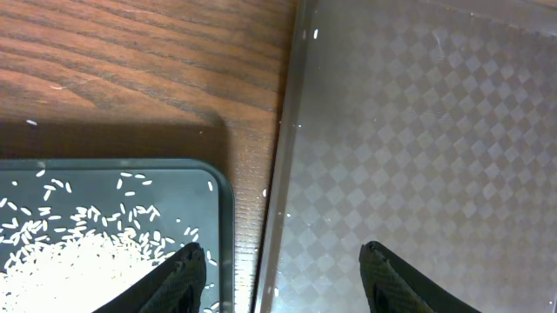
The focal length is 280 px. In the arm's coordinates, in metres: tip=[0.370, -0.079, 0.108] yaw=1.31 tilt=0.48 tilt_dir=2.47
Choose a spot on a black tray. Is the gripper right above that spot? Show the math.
Black tray: pixel (178, 194)
Going straight down, the gripper lands at: (247, 199)
Gap right in the picture ≈ -0.048 m
Gap up in the picture ≈ 0.006 m
Picture right, in the arm's axes = (cos(yaw), sin(yaw)) = (cos(1.31), sin(1.31)) = (0.258, 0.966)
Picture up, in the arm's axes = (-sin(yaw), cos(yaw)) = (-0.966, 0.258)
Move = gap right × picture right + gap up × picture up = -0.048 × (0.258, 0.966) + 0.006 × (-0.966, 0.258) = (-0.018, -0.045) m
New position = tip + move = (0.370, -0.079) + (-0.018, -0.045) = (0.352, -0.124) m
Length of the move = √((-0.018)² + (-0.045)²) = 0.048 m
Lined up (within 0.02 m)? 0.048 ≥ 0.02, so no
